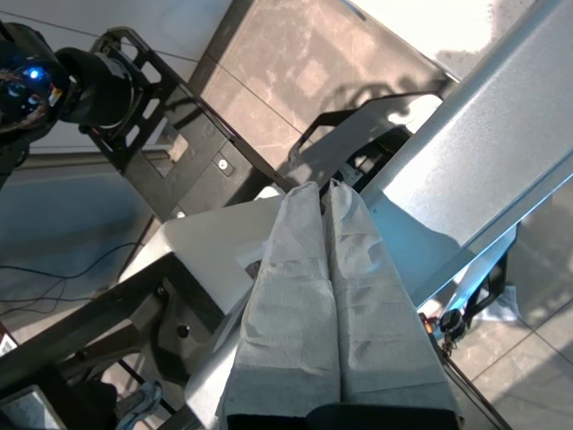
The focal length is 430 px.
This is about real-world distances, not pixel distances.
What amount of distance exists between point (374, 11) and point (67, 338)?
0.338 meters

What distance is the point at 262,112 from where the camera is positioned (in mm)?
1295

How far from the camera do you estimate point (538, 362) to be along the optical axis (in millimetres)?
1106

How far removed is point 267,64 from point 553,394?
1168mm

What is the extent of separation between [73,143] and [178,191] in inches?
29.29

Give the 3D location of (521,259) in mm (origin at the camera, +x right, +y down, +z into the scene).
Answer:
(579, 111, 1077)

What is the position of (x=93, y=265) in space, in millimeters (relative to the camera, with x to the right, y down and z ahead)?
(-696, 182, 1534)

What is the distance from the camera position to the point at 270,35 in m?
1.229

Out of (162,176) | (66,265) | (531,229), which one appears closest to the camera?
(162,176)

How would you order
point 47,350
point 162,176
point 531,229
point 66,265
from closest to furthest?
1. point 47,350
2. point 162,176
3. point 531,229
4. point 66,265

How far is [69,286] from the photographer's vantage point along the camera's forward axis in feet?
4.953

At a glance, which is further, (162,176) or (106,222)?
(106,222)

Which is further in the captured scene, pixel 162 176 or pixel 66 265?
pixel 66 265

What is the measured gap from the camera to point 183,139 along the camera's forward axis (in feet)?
1.744

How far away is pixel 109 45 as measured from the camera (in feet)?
1.713

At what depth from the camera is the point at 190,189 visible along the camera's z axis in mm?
522

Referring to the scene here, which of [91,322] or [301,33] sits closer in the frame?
[91,322]

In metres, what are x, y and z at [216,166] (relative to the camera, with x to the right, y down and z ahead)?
(-0.084, -0.057, 0.513)

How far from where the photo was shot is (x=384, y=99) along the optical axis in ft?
3.076

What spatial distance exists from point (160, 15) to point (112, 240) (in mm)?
833

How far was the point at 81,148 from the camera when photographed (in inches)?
45.61

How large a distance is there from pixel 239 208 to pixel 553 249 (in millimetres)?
949

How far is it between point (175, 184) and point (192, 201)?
3.2cm
